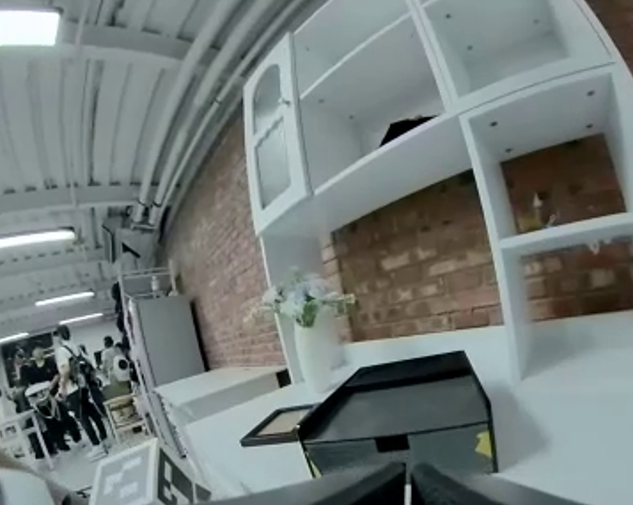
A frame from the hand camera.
If I'm looking through this camera, how far away is the point at (325, 383) (inches)? Digits only.
24.8

Is the point at (179, 349) at less than 70 in from the camera? True or false?
false

Quick one: how much further out is the point at (594, 133) than the point at (500, 447) (inches)? Digits only.
7.8

Tell me the distance from the viewpoint to the point at (284, 135). Answer in inches. Digits only.
32.6

The point at (601, 248) and the point at (557, 385): which one is nearer to the camera?
point at (557, 385)

